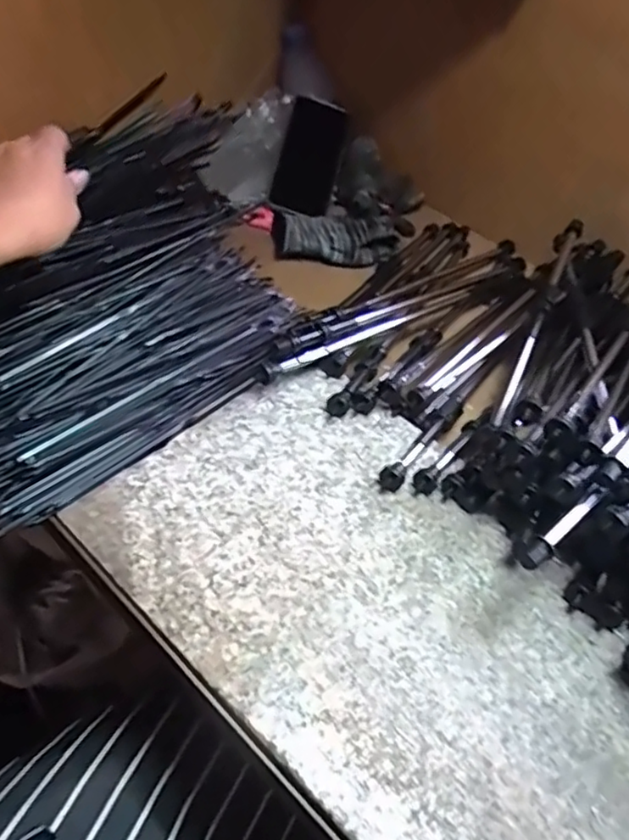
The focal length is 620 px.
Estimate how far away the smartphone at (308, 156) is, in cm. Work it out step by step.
Opposite edges: (325, 102), (295, 211)
Real size across the view ≈ 13.5 cm
Apparent size = √((325 − 295)² + (211 − 102)²) = 113 px
Distance from the camera = focal length × real size / apparent size = 620 × 13.5 / 113 = 74.1 cm
